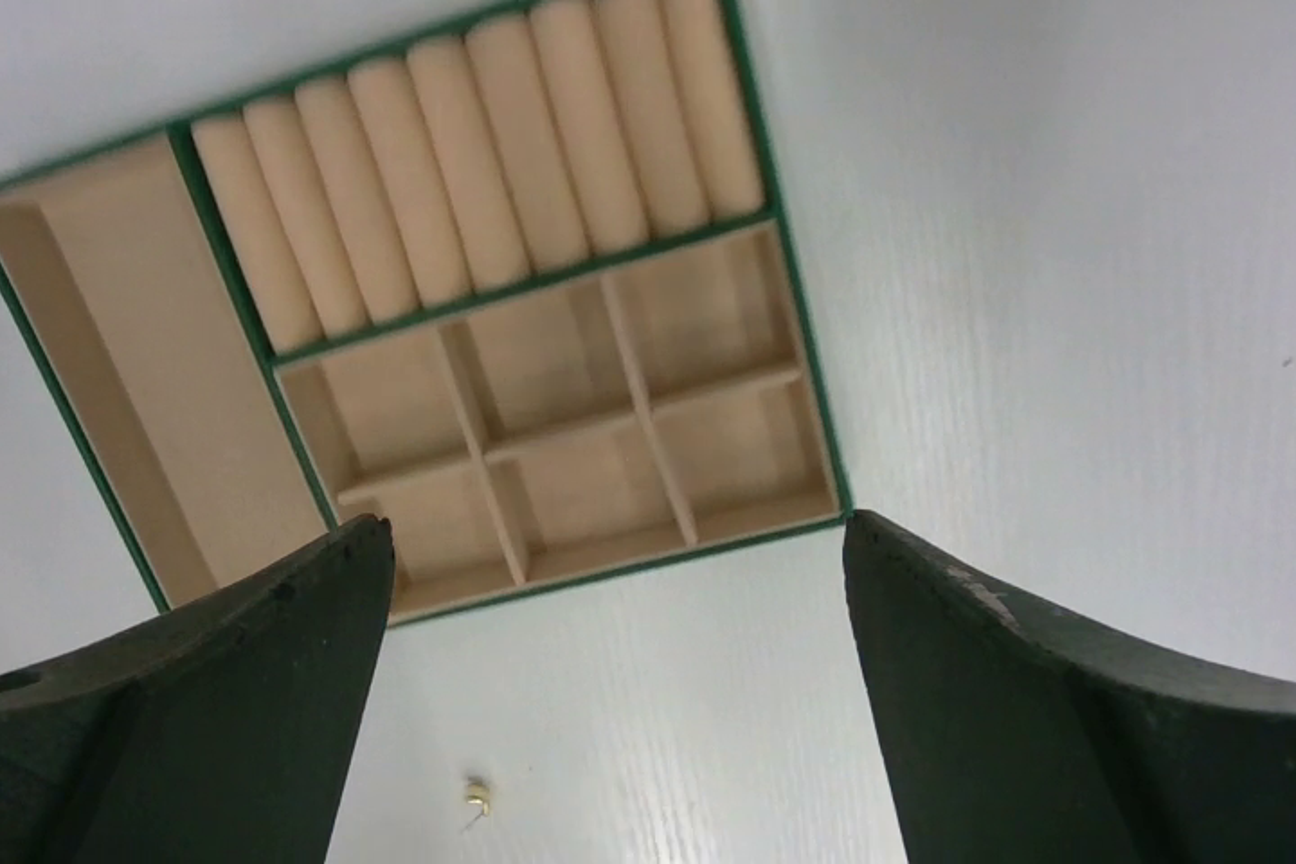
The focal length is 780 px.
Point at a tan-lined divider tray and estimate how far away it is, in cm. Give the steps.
Position in the image: (571, 431)
Edges: (332, 499), (805, 367)
Span in pixels = √((805 − 332)² + (499 − 367)²) = 491 px
Real span ≈ 14.2 cm
Depth = focal length × real span ÷ span in pixels = 780 × 14.2 ÷ 491 = 22.6 cm
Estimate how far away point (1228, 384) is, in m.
0.221
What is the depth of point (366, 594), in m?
0.133
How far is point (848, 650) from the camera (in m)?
0.254
